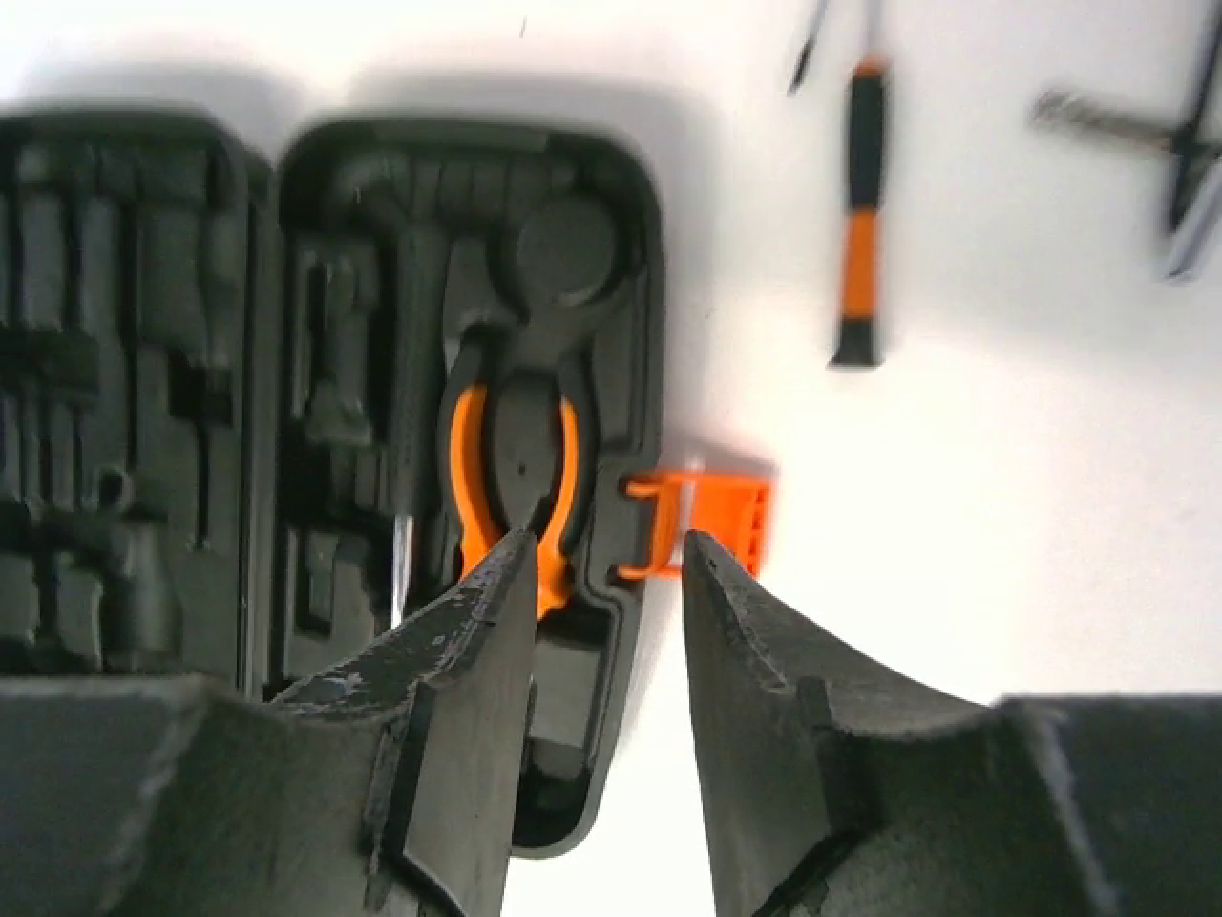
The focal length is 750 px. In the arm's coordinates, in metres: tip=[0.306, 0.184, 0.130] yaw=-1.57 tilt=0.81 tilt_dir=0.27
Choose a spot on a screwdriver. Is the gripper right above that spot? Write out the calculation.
Screwdriver: at (867, 86)
Where the gripper would land: (695, 470)
Error right in the picture ≈ 0.052 m
Error up in the picture ≈ 0.122 m
Picture right, in the arm's axes = (cos(yaw), sin(yaw)) = (cos(-1.57), sin(-1.57)) = (0.001, -1.000)
Picture up, in the arm's axes = (-sin(yaw), cos(yaw)) = (1.000, 0.001)
Move = error right × picture right + error up × picture up = 0.052 × (0.001, -1.000) + 0.122 × (1.000, 0.001) = (0.122, -0.052) m
New position = tip + move = (0.306, 0.184) + (0.122, -0.052) = (0.428, 0.132) m
Length of the move = √(0.122² + (-0.052)²) = 0.133 m
Lined up (within 0.02 m)? 0.133 ≥ 0.02, so no
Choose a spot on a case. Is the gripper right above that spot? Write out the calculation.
Case: at (239, 335)
Where the gripper would land: (695, 470)
Error right in the picture ≈ -0.169 m
Error up in the picture ≈ 0.047 m
Picture right, in the arm's axes = (cos(yaw), sin(yaw)) = (cos(-1.57), sin(-1.57)) = (0.001, -1.000)
Picture up, in the arm's axes = (-sin(yaw), cos(yaw)) = (1.000, 0.001)
Move = error right × picture right + error up × picture up = -0.169 × (0.001, -1.000) + 0.047 × (1.000, 0.001) = (0.047, 0.169) m
New position = tip + move = (0.306, 0.184) + (0.047, 0.169) = (0.353, 0.353) m
Length of the move = √(0.047² + 0.169²) = 0.175 m
Lined up (within 0.02 m)? 0.175 ≥ 0.02, so no
